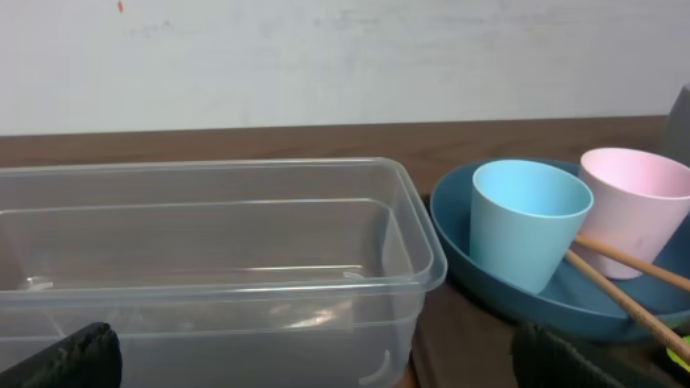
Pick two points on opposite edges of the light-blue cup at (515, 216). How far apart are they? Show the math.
True span ≈ 6.9 cm
Endpoints: (473, 195), (571, 244)
Span in pixels = √((571 - 473)² + (244 - 195)²) = 110 px
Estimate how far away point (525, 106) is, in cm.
60.8
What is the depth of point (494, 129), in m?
0.59
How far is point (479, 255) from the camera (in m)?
0.31
